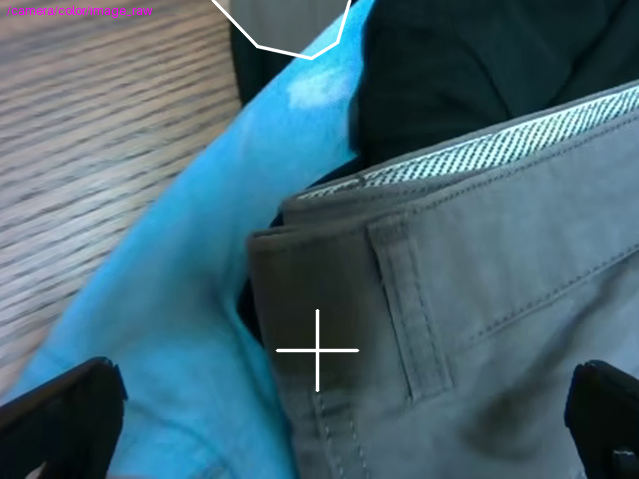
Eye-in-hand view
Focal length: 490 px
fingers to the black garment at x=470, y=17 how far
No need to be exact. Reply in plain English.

The black garment at x=470, y=17 is 5 inches away.

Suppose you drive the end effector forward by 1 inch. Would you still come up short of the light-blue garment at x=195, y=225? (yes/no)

Yes.

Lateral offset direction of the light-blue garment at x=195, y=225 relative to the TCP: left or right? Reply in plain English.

I'd say left.

